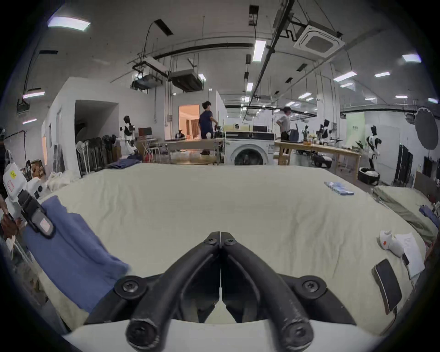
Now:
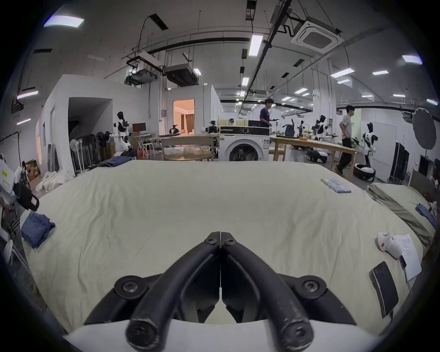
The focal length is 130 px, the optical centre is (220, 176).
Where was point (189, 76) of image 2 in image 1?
[194, 81]
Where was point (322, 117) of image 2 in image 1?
[326, 121]
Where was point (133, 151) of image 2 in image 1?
[139, 155]
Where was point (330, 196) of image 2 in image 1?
[333, 198]
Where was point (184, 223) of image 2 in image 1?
[191, 222]
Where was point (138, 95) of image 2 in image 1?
[144, 99]
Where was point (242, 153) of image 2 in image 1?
[247, 158]
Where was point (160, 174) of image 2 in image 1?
[167, 177]
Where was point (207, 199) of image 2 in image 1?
[213, 200]
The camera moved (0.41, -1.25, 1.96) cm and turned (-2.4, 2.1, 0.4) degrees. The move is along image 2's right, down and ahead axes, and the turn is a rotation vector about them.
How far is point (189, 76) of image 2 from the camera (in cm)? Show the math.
In image 1: (194, 81)
Lens distortion: too large to triangulate
Estimated depth: about 431.3 cm
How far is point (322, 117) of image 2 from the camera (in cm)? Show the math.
In image 1: (326, 121)
Lens distortion: too large to triangulate
Estimated depth: about 298.2 cm
